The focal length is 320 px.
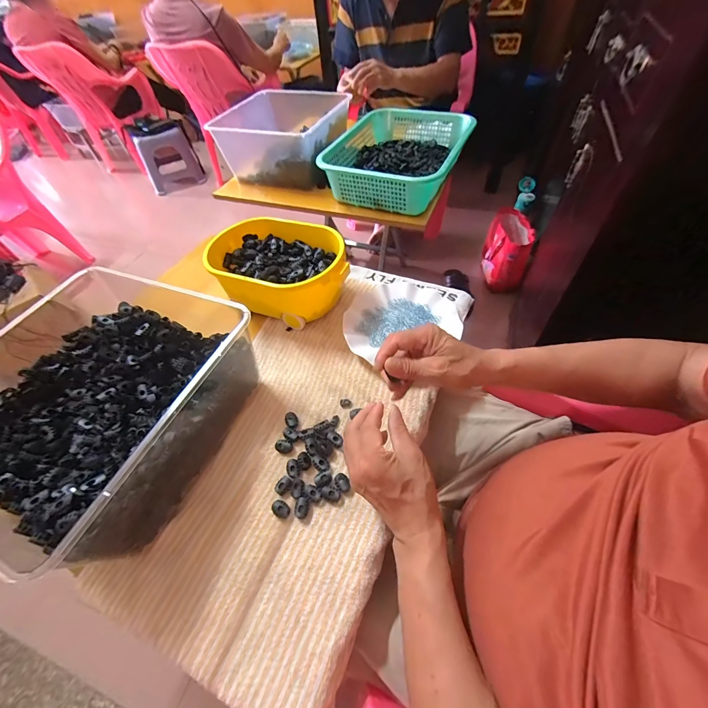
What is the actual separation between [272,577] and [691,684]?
0.324 meters

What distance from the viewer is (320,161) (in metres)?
0.733

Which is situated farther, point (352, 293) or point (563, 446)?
point (352, 293)

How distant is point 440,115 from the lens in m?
0.870

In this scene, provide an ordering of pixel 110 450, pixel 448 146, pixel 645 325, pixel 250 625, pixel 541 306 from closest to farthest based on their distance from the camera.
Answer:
1. pixel 250 625
2. pixel 110 450
3. pixel 645 325
4. pixel 448 146
5. pixel 541 306

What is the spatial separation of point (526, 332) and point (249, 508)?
1.283 metres

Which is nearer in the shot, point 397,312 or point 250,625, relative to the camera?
point 250,625

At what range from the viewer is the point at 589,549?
24.0 cm

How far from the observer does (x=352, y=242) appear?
1420 millimetres

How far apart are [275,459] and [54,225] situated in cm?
179.2

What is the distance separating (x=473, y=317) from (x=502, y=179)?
996 mm

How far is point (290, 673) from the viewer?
0.301 metres

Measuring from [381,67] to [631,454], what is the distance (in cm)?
122.0

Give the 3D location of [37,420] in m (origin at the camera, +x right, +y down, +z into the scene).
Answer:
(-0.397, 0.083, 0.405)

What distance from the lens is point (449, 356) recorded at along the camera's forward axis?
0.350 m

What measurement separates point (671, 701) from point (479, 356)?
0.843 ft

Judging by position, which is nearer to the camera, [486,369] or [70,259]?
[486,369]

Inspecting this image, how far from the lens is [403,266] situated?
4.766 feet

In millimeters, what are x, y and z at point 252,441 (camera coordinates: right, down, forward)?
(-138, 119, 438)

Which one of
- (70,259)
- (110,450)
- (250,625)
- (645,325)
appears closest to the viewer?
(250,625)

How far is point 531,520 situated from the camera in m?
0.283

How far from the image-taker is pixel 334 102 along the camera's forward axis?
926 millimetres

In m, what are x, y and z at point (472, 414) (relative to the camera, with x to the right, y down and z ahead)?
(0.184, 0.093, 0.501)
